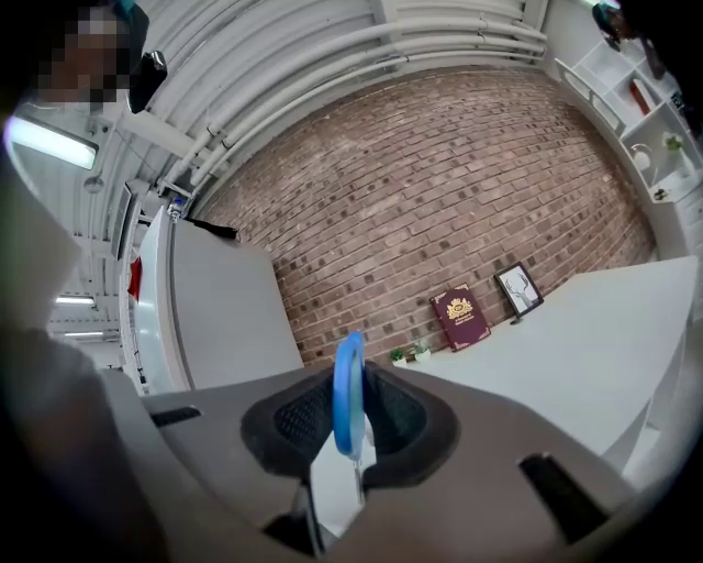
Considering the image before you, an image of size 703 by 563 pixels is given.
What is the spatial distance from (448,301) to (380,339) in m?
0.331

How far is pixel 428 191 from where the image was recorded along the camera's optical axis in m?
0.705

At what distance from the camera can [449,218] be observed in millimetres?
669

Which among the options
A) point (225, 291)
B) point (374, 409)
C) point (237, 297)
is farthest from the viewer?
point (237, 297)

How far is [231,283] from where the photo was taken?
0.551 m

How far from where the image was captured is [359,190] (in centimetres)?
81.1

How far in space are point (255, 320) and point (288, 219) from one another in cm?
62.7

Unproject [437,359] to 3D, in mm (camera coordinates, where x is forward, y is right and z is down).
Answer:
(563, 325, 300)

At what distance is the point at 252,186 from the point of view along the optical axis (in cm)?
109.5

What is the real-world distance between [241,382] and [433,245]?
89.2 centimetres

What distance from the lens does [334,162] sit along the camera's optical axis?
87.9 centimetres

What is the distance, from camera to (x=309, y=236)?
2.865 ft

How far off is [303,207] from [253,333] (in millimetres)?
726

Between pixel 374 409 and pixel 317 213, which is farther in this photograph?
pixel 317 213

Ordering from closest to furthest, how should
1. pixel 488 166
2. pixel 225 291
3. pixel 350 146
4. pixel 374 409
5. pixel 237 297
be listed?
pixel 374 409, pixel 225 291, pixel 237 297, pixel 488 166, pixel 350 146

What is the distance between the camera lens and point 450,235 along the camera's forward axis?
0.662m

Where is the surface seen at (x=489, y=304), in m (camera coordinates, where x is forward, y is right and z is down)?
(0.590, 0.582, 0.099)

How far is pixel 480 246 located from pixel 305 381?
823 mm

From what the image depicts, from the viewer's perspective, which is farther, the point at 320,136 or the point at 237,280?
the point at 320,136

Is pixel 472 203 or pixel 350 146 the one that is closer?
pixel 472 203

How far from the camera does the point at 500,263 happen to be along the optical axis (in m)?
0.587

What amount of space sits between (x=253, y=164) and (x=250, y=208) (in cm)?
49.4

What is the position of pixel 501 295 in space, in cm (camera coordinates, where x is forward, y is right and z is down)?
(57.4, 63.9, 6.2)
